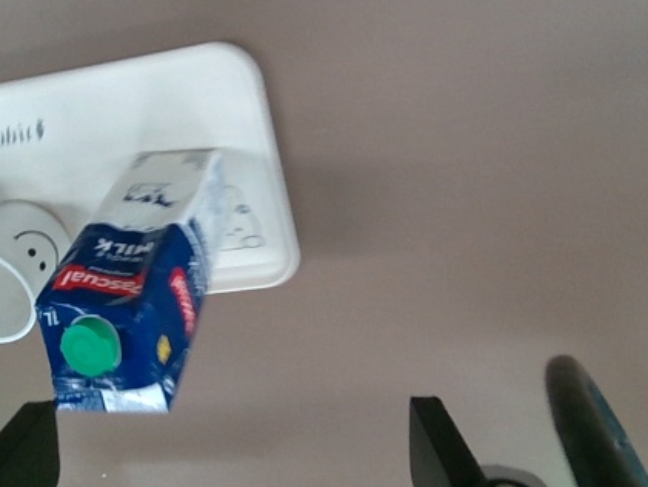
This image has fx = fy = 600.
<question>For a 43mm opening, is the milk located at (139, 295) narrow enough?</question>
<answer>no</answer>
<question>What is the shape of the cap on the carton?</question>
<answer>The cap is round.</answer>
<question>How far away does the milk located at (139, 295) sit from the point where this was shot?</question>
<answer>approximately 322mm</answer>
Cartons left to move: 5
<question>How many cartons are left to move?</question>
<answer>There are 5 cartons left to move.</answer>
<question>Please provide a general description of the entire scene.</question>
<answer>A blue and white milk carton with a green cap is seen beside a white cup bearing a smiling face, with a white tray behind them. The surrounding surface is plain and brownish grey. Dark gripper parts are visible along the lower edge, and a dark curved object appears at the lower right.</answer>
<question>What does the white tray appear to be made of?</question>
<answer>Smooth, hard plastic</answer>
